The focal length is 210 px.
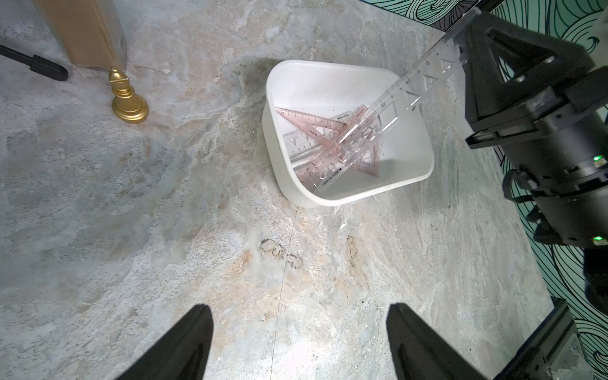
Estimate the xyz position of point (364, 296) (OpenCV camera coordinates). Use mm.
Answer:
(86, 128, 285)

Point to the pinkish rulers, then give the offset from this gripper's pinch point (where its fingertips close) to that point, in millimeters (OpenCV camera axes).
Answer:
(312, 124), offset (18, -145, 220)

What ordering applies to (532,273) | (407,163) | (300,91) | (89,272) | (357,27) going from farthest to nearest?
(532,273), (357,27), (407,163), (300,91), (89,272)

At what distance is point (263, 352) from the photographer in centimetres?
21.8

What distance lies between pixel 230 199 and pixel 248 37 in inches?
8.91

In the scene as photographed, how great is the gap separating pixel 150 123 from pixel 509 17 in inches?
33.08

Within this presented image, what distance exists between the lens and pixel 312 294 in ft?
0.834

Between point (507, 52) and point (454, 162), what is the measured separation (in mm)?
309

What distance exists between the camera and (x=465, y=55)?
201 millimetres

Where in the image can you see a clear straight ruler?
(407,87)

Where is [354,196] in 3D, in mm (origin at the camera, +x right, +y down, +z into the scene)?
(59, 3, 231)

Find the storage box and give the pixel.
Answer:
[280,171]

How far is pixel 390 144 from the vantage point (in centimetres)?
36.7

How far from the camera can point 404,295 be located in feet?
1.029

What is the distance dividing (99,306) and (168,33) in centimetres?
27.9

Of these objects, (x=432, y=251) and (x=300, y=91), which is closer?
(x=300, y=91)

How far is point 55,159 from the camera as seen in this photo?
0.606ft

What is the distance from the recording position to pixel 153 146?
8.64 inches

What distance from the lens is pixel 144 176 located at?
21.0cm

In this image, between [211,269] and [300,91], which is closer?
[211,269]
